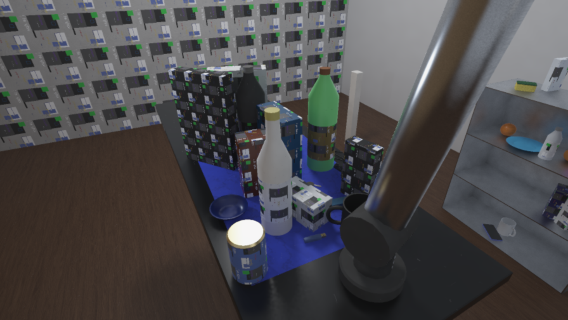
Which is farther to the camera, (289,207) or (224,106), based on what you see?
(224,106)

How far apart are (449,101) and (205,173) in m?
0.748

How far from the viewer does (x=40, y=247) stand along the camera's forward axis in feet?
6.333

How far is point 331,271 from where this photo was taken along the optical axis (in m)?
0.609

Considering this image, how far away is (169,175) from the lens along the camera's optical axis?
103.62 inches

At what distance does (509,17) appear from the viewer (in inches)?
11.09

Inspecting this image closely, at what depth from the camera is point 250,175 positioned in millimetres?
789

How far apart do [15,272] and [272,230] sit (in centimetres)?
198.3

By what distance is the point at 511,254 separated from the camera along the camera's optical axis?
1803 mm

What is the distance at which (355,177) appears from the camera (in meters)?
0.769

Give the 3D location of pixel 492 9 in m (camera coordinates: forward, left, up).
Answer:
(0.279, -0.198, 0.143)

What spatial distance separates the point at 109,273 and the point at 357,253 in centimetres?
176.5

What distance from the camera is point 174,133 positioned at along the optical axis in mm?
1188

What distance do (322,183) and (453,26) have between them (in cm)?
60.8

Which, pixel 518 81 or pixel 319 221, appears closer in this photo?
pixel 319 221

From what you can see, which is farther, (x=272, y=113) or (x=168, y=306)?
(x=168, y=306)

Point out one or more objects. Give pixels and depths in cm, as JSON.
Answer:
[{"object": "bowl", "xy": [228, 207], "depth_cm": 78.4}, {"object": "box", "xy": [309, 204], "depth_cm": 68.2}, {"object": "bottle", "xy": [274, 178], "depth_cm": 61.3}, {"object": "can", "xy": [247, 251], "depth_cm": 53.4}]

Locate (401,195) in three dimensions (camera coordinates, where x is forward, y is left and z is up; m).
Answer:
(0.433, -0.173, -0.052)
